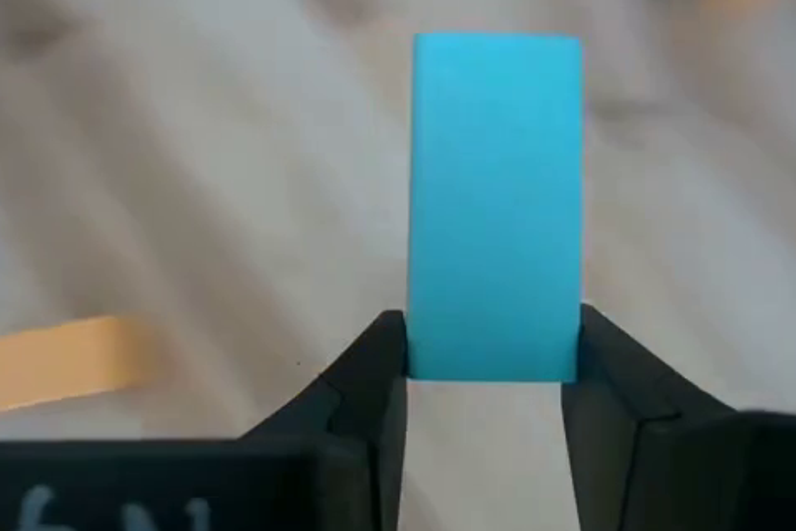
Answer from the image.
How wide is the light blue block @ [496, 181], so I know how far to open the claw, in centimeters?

3

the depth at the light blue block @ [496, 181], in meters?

0.09

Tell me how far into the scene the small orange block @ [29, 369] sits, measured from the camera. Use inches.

8

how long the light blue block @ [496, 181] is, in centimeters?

6

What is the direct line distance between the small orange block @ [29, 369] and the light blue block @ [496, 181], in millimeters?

216

